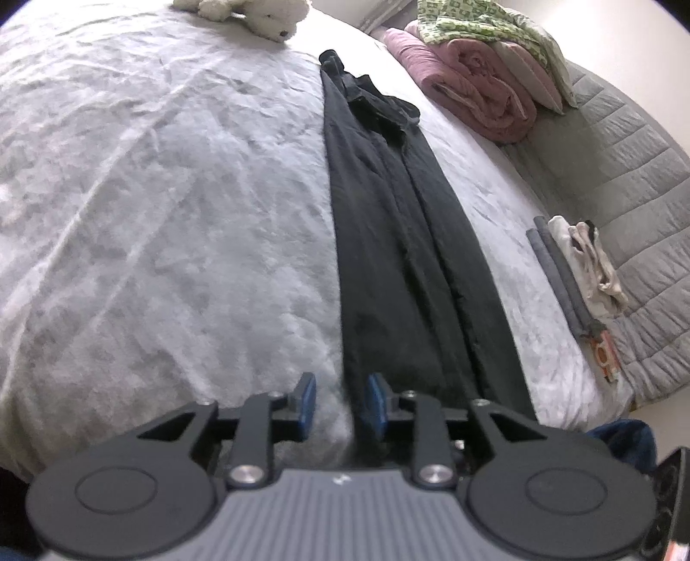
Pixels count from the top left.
**how far away is the pale grey cover seen at (173,194) from the camera in this shot
Use centimetres. A rough figure will do.**
about 18 centimeters

**Estimate the real-world distance between the pale grey cover seen at (173,194) and the point at (361,242). Use centimetres. A rough figure will do.**
about 15 centimeters

**What's the as-the-crow-flies distance from the white rumpled bed cover seen at (151,194) to the point at (243,433)? Use centimetres. A rough figure will do.**
about 17 centimeters

**How much distance separates the camera from the white rumpled bed cover seen at (151,194)? Use centimetres. A rough figure will do.**
about 17 centimeters

**The point at (312,354) from the point at (591,305), distance? Use centimetres. A rough figure will do.**
about 57 centimeters

**Please tell me the depth of the point at (312,354) as seen from the camera. Use centimetres. A rough figure will do.**
about 18 centimeters

**does the point at (296,39) exceed 89 centimeters in distance from the camera
Reply YES or NO.**
NO

